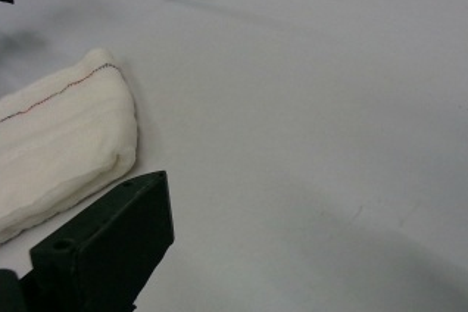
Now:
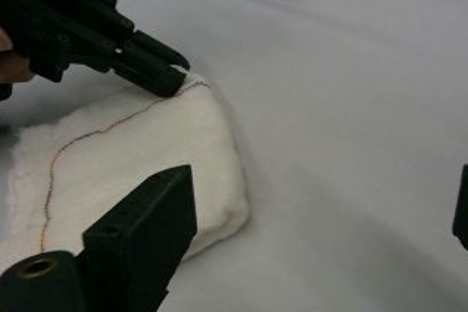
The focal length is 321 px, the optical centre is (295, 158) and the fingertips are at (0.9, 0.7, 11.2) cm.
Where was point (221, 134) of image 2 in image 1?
[121, 101]
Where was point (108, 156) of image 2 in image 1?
[25, 128]
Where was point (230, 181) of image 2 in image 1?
[117, 133]
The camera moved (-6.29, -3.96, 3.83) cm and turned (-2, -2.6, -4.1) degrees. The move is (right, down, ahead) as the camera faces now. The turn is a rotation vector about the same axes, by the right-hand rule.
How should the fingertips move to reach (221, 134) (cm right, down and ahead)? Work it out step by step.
Same point in image 1: (121, 101)
Lens distortion: small
With the camera's turn undone = (121, 101) rotated by (2, 2.6, 4.1) degrees = (143, 79)
Parallax in x = 143 - 221 = -78 px
Pixels from centre = 143 - 295 = -152 px
Depth = (focal length · move right - pixels from centre · move ahead) / parallax = (321 · (-6.29) - (-152) · 3.83) / (-78) = (-2019.09 - (-582.16)) / (-78) = -1436.93 / (-78) = 18.4 cm
Right of the camera = (x - centre x) · depth / focal length = (221 - 295) · 18.4 / 321 = -4.2 cm
Down from the camera = (y - centre y) · depth / focal length = (134 - 158) · 18.4 / 321 = -1.4 cm
Offset = (right, down, depth) - fingertips = (-4.2, -1.4, 18.4) - (0.9, 0.7, 11.2) = (-5.1, -2.1, 7.2) cm
Is that point where the fingertips would close? no
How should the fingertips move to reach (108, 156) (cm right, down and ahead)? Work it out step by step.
Same point in image 1: (25, 128)
Lens distortion: small
With the camera's turn undone = (25, 128) rotated by (2, 2.6, 4.1) degrees = (51, 100)
Parallax in x = 51 - 108 = -57 px
Pixels from centre = 51 - 295 = -244 px
Depth = (focal length · move right - pixels from centre · move ahead) / parallax = (321 · (-6.29) - (-244) · 3.83) / (-57) = (-2019.09 - (-934.52)) / (-57) = -1084.57 / (-57) = 19.0 cm
Right of the camera = (x - centre x) · depth / focal length = (108 - 295) · 19.0 / 321 = -11.1 cm
Down from the camera = (y - centre y) · depth / focal length = (156 - 158) · 19.0 / 321 = -0.1 cm
Offset = (right, down, depth) - fingertips = (-11.1, -0.1, 19.0) - (0.9, 0.7, 11.2) = (-12.0, -0.8, 7.8) cm
Is that point where the fingertips would close? no
